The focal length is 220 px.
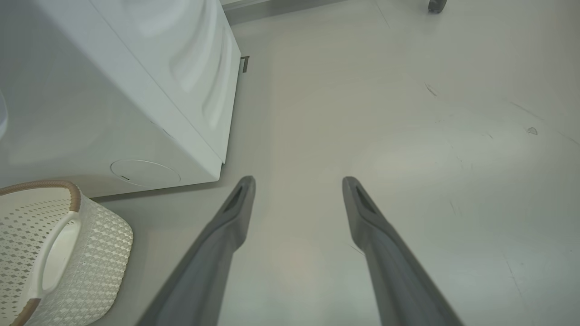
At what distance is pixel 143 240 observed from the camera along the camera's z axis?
46.1 cm

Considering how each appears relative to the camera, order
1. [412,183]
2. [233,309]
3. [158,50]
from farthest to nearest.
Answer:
[412,183]
[233,309]
[158,50]

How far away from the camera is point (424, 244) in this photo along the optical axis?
1.148ft

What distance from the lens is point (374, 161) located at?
447 millimetres

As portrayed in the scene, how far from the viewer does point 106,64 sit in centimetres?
23.3

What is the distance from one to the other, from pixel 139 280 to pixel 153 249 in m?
0.058

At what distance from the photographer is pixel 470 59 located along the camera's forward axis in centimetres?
53.5

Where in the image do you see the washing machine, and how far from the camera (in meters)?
(113, 90), 0.255 meters

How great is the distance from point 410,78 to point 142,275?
73.9 centimetres

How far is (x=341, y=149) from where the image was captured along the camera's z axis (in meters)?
0.480

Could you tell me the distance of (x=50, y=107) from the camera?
26.9 centimetres

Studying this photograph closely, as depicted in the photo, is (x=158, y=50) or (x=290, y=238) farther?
(x=290, y=238)

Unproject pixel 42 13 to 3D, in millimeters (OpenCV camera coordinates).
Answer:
(-215, -147, 181)

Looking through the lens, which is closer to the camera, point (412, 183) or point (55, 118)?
point (55, 118)

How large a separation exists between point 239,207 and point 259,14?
1.094m

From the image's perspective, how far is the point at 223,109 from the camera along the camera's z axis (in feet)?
1.727

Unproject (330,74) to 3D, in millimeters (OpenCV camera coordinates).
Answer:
(119, -297, 618)

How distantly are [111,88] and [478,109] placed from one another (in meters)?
0.642
